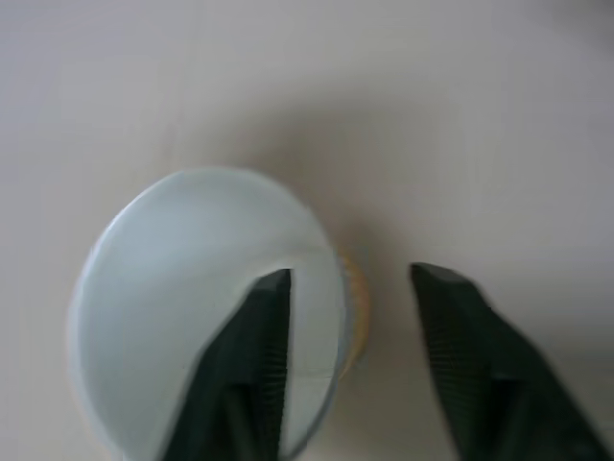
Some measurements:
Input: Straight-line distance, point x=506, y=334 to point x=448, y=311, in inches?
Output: About 0.5 inches.
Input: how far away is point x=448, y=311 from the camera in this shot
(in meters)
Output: Approximately 0.080 meters.
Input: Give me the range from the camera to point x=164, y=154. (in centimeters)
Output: 21.6 centimeters or so.
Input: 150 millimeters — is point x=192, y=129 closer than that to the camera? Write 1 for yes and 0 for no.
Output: 0
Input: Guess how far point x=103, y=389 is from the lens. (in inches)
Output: 4.4 inches, roughly.
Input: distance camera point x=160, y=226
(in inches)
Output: About 4.7 inches.
